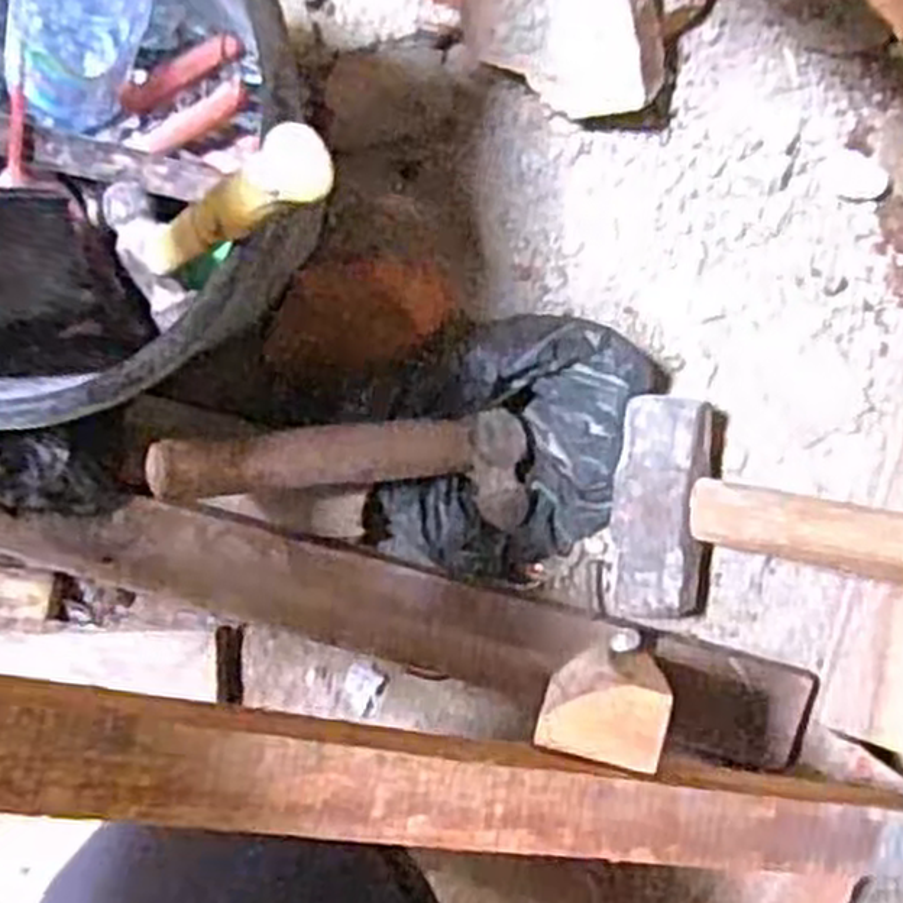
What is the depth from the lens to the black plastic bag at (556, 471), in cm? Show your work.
Edge pixels: (401, 390), (665, 390)
Real size across the line of sight: about 16.0 cm
Size in pixels = 665 - 401 = 264 px
Focal length: about 1100 px
Distance from the camera = focal length * real size / size in pixels = 1100 * 16.0 / 264 = 66.7 cm
